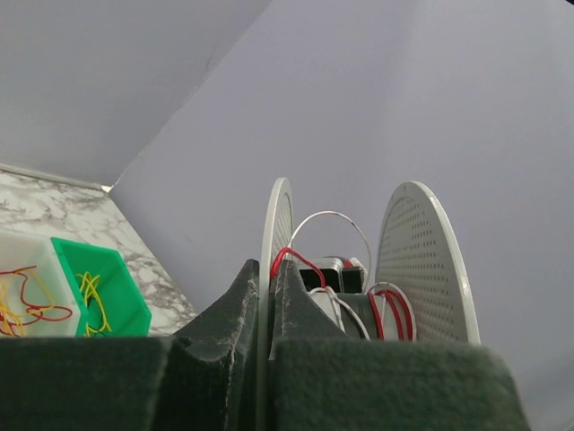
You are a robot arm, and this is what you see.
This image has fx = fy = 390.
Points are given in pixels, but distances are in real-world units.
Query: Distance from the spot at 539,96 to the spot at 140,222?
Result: 35.9 in.
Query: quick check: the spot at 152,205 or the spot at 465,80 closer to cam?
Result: The spot at 465,80.
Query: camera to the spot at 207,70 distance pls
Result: 37.4 in.
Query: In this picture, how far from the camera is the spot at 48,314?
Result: 19.2 in.
